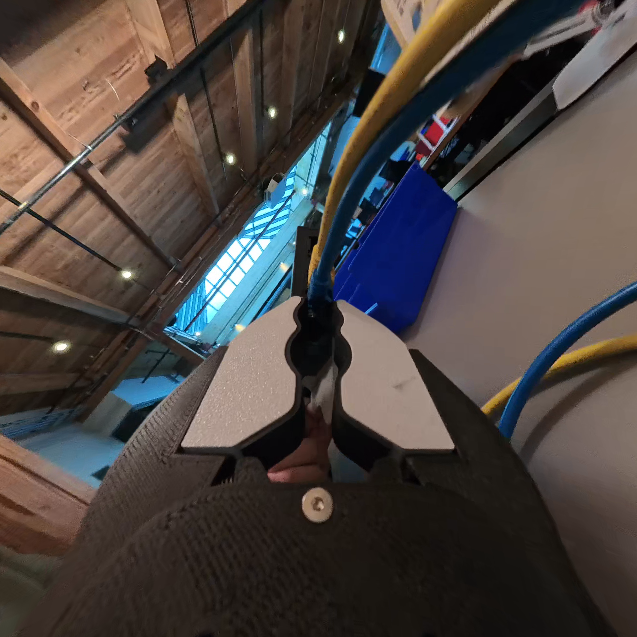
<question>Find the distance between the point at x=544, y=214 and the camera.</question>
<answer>0.2 meters</answer>
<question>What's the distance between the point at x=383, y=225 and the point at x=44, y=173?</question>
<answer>3.5 meters</answer>
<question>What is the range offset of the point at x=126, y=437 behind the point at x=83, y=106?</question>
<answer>2.5 meters</answer>
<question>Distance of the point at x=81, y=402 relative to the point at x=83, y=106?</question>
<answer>4.4 meters</answer>
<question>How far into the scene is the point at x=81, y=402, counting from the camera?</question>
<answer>4.5 meters</answer>
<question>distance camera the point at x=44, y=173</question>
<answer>2.4 meters</answer>
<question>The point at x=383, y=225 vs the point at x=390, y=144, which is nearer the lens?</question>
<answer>The point at x=390, y=144</answer>
